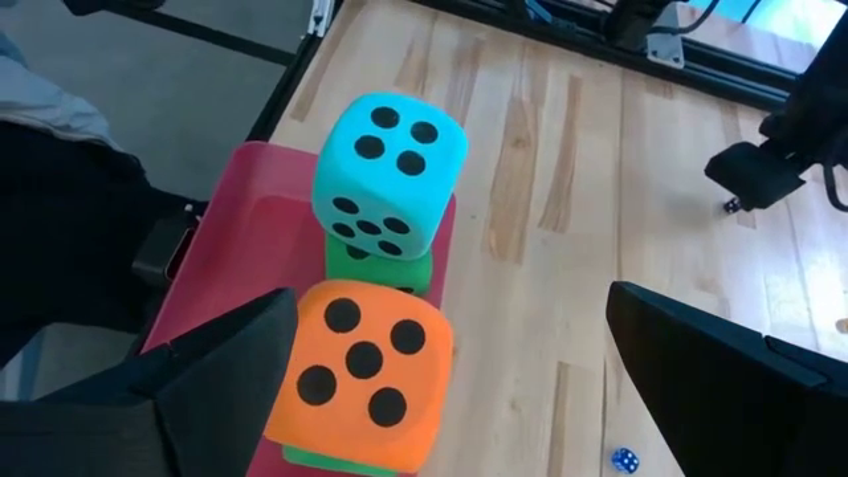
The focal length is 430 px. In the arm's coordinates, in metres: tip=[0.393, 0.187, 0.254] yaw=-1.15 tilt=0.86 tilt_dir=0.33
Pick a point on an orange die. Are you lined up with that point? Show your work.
Orange die: at (361, 398)
Where the gripper would land if lowered vertically: (422, 382)
Gap right in the image ≈ -0.027 m
Gap up in the image ≈ -0.007 m
Image right, in the arm's axes = (cos(yaw), sin(yaw)) = (cos(-1.15), sin(-1.15)) = (0.408, -0.913)
Image up, in the arm's axes = (-sin(yaw), cos(yaw)) = (0.913, 0.408)
Move = gap right × image right + gap up × image up = -0.027 × (0.408, -0.913) + (-0.007) × (0.913, 0.408) = (-0.017, 0.022) m
Goal = tip + move = (0.393, 0.187) + (-0.017, 0.022) = (0.376, 0.209) m
Distance to move = √((-0.017)² + 0.022²) = 0.028 m
Lined up (within 0.02 m)? 0.028 ≥ 0.02, so no
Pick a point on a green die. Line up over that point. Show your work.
Green die: at (404, 276)
Where the gripper would land if lowered vertically: (422, 382)
Gap right in the image ≈ -0.005 m
Gap up in the image ≈ 0.088 m
Image right, in the arm's axes = (cos(yaw), sin(yaw)) = (cos(-1.15), sin(-1.15)) = (0.408, -0.913)
Image up, in the arm's axes = (-sin(yaw), cos(yaw)) = (0.913, 0.408)
Move = gap right × image right + gap up × image up = -0.005 × (0.408, -0.913) + 0.088 × (0.913, 0.408) = (0.078, 0.040) m
Goal = tip + move = (0.393, 0.187) + (0.078, 0.040) = (0.471, 0.227) m
Distance to move = √(0.078² + 0.040²) = 0.088 m
Lined up before moving (within 0.02 m)? 0.088 ≥ 0.02, so no
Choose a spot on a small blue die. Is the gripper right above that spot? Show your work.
Small blue die: at (395, 146)
Where the gripper would land if lowered vertically: (422, 382)
Gap right in the image ≈ -0.016 m
Gap up in the image ≈ 0.131 m
Image right, in the arm's axes = (cos(yaw), sin(yaw)) = (cos(-1.15), sin(-1.15)) = (0.408, -0.913)
Image up, in the arm's axes = (-sin(yaw), cos(yaw)) = (0.913, 0.408)
Move = gap right × image right + gap up × image up = -0.016 × (0.408, -0.913) + 0.131 × (0.913, 0.408) = (0.113, 0.068) m
Goal = tip + move = (0.393, 0.187) + (0.113, 0.068) = (0.506, 0.255) m
Distance to move = √(0.113² + 0.068²) = 0.132 m
Lined up (within 0.02 m)? 0.132 ≥ 0.02, so no
